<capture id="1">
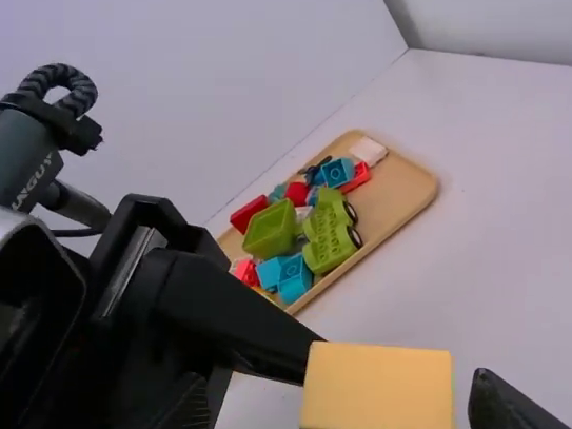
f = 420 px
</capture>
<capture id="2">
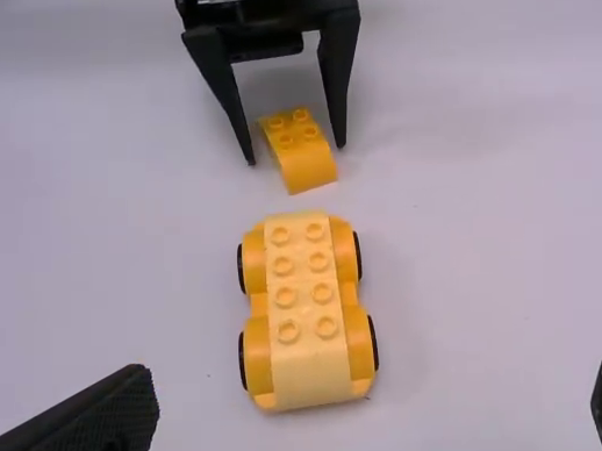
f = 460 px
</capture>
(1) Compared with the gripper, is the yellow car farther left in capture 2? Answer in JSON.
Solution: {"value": true}
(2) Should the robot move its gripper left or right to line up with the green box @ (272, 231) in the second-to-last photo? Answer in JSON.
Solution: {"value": "left"}
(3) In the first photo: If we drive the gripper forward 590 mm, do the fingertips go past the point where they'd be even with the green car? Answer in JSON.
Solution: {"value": true}
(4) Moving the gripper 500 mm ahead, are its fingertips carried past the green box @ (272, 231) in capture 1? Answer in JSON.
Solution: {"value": true}
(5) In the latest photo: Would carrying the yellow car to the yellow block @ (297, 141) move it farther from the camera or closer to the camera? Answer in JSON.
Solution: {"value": "farther"}
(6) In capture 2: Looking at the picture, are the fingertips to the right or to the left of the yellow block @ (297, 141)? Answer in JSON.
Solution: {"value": "right"}
